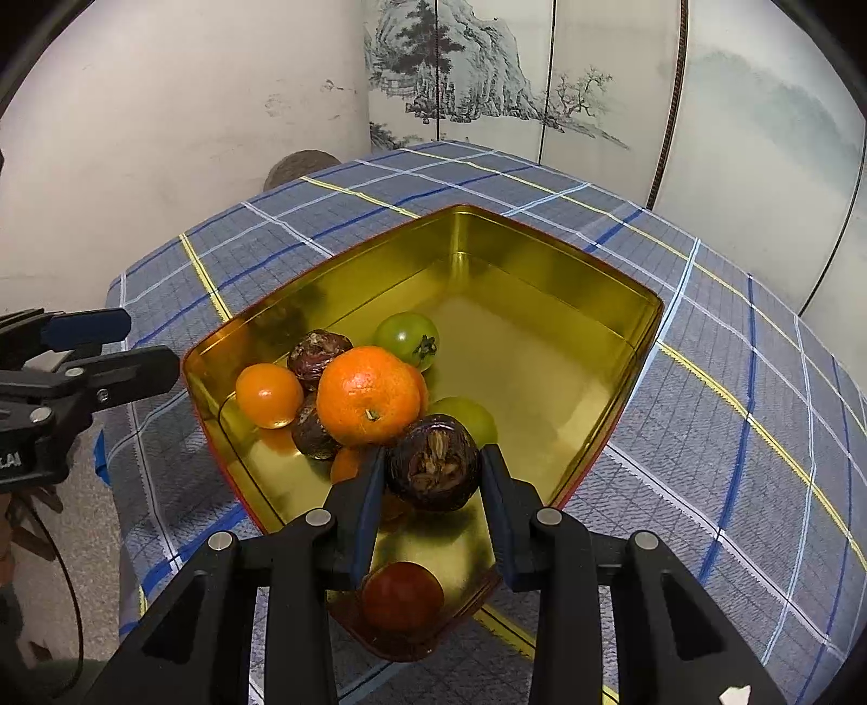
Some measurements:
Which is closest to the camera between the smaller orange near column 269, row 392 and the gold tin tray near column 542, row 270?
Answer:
the smaller orange
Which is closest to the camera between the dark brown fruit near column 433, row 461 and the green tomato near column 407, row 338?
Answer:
the dark brown fruit
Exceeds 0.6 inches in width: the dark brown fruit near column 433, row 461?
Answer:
yes
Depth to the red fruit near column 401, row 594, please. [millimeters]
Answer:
approximately 97 millimeters
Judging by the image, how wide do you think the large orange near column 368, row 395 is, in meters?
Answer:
approximately 0.039 meters
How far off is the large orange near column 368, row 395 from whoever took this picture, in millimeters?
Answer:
approximately 115 millimeters
